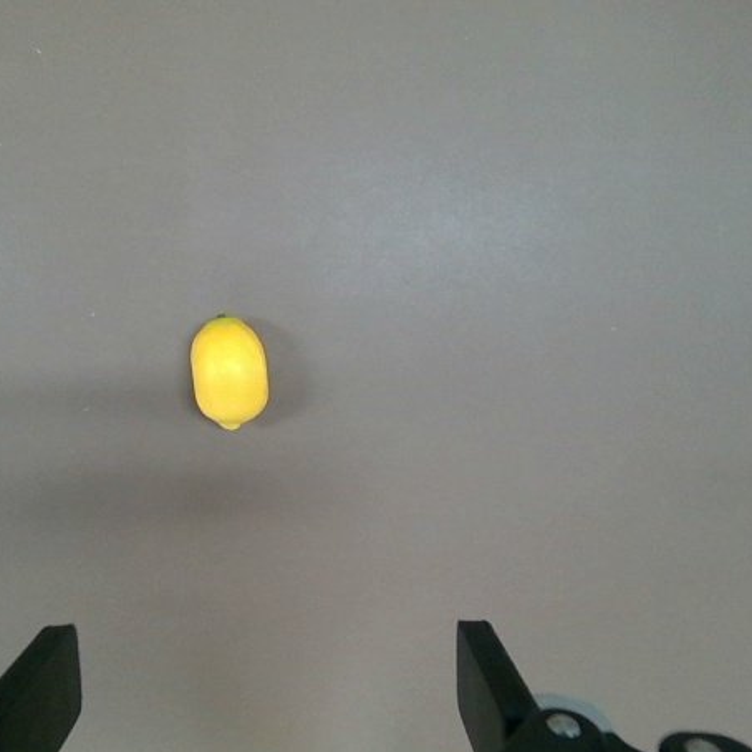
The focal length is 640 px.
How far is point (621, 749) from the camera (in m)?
0.10
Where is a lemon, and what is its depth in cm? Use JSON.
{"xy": [229, 370], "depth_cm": 50.1}
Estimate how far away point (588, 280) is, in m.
0.54
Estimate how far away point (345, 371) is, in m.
0.56
